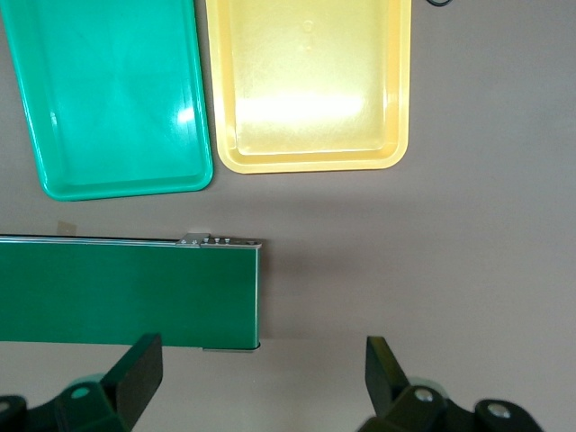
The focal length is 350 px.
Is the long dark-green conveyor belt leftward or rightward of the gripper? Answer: left
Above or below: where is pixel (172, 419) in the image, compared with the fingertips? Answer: below
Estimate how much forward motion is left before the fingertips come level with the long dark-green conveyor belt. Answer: 311 millimetres
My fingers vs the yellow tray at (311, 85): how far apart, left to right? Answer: 45 millimetres right
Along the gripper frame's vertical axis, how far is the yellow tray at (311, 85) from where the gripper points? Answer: 207 millimetres up
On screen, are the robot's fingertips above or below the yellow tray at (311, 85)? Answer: below
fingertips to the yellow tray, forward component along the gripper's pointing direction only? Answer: 355 millimetres
